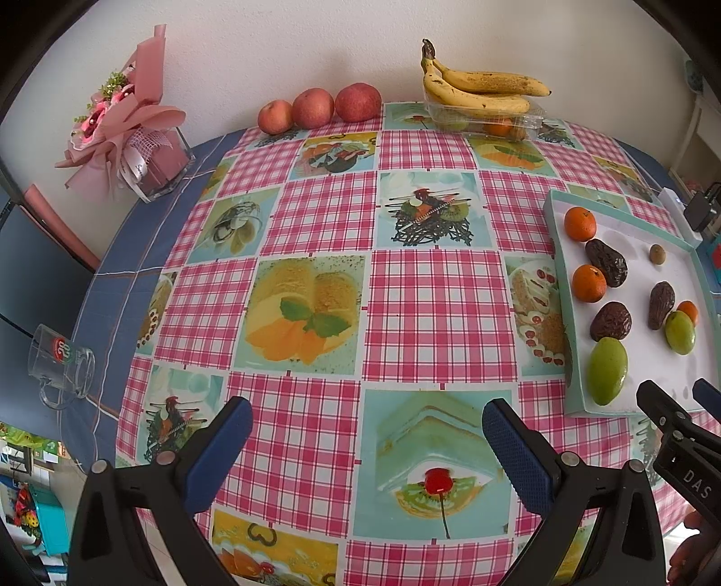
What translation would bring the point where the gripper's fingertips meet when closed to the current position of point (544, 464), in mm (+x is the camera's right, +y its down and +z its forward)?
(52, 8, -71)

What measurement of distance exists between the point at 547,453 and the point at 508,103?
43.2cm

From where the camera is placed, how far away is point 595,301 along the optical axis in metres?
0.185

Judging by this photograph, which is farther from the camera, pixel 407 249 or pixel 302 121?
pixel 302 121

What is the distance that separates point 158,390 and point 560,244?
0.430m

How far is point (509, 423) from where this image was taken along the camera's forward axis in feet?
0.268

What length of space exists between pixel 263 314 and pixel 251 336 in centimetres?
2.4

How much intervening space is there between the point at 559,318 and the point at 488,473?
0.482 ft

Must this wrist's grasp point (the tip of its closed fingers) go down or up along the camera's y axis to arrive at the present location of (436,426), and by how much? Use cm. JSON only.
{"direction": "down", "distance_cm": 4.5}

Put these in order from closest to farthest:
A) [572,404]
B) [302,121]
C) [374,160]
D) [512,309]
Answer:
[572,404], [512,309], [374,160], [302,121]

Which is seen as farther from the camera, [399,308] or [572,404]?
[399,308]

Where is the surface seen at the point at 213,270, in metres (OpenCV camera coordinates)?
(-0.177, -0.055, 0.287)

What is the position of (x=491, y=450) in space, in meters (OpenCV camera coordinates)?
(0.093, 0.098, 0.171)

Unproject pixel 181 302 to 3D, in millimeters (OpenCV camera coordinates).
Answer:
(-219, -17, 277)

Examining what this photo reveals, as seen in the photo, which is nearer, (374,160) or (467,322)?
(467,322)

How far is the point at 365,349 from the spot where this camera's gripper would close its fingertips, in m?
0.091

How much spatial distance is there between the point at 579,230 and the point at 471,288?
14.4 centimetres

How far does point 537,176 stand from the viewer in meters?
0.270

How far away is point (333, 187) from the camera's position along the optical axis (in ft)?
1.021

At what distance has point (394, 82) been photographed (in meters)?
0.375

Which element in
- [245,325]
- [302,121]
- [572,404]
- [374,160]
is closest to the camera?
[572,404]

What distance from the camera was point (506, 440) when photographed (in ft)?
0.265

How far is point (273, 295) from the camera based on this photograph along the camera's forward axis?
258 mm

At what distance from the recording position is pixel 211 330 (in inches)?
9.94

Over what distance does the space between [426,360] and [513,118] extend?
1.168ft

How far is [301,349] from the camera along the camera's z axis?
9.03 inches

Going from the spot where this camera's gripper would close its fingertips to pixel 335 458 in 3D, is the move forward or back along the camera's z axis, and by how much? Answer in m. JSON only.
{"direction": "forward", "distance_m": 0.055}
